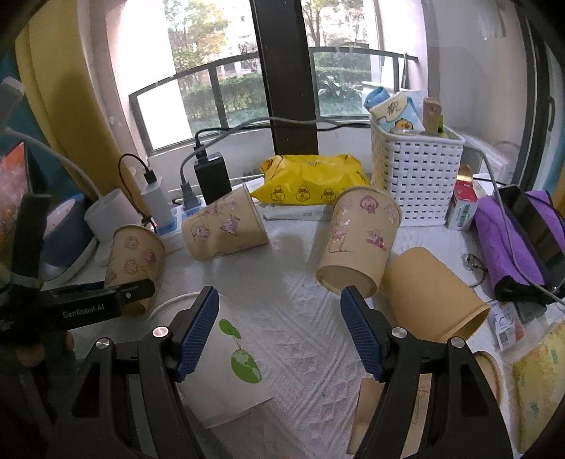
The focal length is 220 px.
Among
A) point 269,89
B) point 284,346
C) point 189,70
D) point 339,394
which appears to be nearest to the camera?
point 339,394

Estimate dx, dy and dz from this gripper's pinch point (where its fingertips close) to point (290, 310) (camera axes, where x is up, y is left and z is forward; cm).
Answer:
(-3.5, -0.9, 5.8)

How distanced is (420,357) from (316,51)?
6.556 feet

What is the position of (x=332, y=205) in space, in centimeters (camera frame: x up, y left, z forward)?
(2.9, -6.1, 24.3)

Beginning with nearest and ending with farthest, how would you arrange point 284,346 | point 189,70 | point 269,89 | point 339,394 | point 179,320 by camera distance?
point 179,320 → point 339,394 → point 284,346 → point 269,89 → point 189,70

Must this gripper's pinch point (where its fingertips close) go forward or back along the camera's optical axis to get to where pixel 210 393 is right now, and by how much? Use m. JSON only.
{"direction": "back", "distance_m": 0.038}

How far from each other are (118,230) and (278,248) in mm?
198

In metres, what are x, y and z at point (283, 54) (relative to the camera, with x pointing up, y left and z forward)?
(0.258, -0.005, 0.241)

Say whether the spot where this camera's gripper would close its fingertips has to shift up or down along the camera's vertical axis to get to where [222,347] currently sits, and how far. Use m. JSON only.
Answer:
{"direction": "down", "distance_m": 0.034}

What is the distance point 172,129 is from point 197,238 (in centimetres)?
184.8

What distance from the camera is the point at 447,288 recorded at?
0.347 ft

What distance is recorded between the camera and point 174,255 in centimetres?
26.6

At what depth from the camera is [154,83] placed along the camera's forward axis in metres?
1.298

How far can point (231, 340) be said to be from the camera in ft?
0.402

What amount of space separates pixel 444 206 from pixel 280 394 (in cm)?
26.6

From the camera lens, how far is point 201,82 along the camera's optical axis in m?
1.333

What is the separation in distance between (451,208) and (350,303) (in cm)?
22.3

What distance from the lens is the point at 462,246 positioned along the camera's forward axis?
0.635 ft

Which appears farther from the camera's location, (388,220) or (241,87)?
(241,87)

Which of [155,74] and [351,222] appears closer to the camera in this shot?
[351,222]

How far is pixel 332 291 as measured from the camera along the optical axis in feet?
0.632

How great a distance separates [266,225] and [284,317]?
0.449 ft

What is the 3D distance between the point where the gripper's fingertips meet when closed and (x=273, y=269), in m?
0.099

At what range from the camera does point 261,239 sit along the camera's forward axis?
0.229 meters

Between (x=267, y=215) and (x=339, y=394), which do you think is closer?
(x=339, y=394)

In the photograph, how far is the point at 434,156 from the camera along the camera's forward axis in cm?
17.6

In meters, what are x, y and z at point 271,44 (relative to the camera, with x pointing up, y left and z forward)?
(0.270, 0.011, 0.228)
